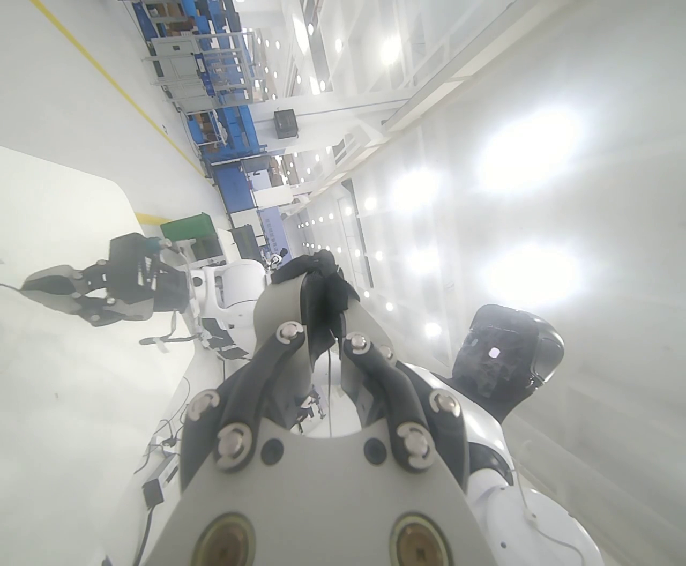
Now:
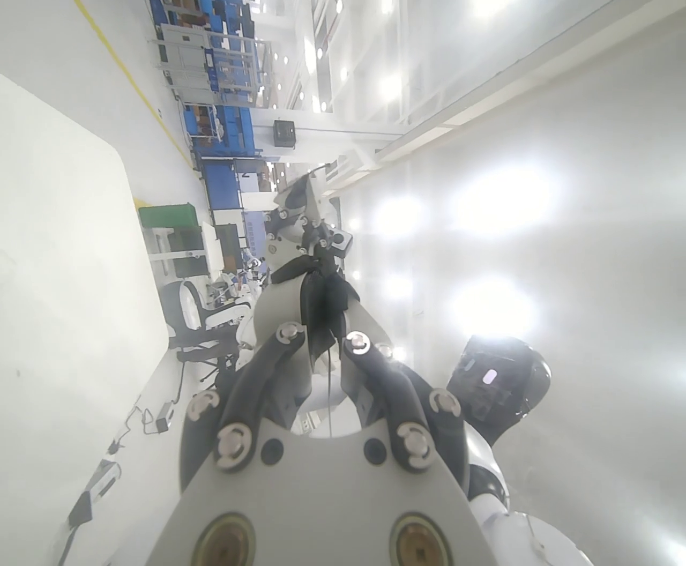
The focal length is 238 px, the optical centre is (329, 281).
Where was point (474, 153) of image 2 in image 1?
[491, 103]
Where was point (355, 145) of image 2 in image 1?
[360, 120]
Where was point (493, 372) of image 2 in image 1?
[495, 349]
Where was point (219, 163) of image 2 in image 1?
[228, 166]
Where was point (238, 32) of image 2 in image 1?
[225, 28]
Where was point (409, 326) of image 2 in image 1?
[440, 301]
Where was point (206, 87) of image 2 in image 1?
[202, 93]
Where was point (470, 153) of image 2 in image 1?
[487, 104]
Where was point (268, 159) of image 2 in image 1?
[274, 154]
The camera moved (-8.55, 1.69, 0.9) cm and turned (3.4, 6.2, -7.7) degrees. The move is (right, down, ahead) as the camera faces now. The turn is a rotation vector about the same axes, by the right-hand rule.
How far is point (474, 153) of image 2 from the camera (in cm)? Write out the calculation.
In image 1: (491, 103)
Lens distortion: small
With the camera's turn undone = (491, 103) rotated by (-3.4, -6.2, 7.7) degrees = (469, 154)
Disparity in x = 469 - 474 = -5 px, too small to triangulate
Depth by eye ≈ 529.6 cm
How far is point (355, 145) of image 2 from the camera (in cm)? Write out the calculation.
In image 1: (360, 120)
Lens distortion: small
With the camera's turn undone = (360, 120) rotated by (-3.4, -6.2, 7.7) degrees = (353, 145)
Disparity in x = 353 - 355 = -2 px, too small to triangulate
Depth by eye ≈ 704.2 cm
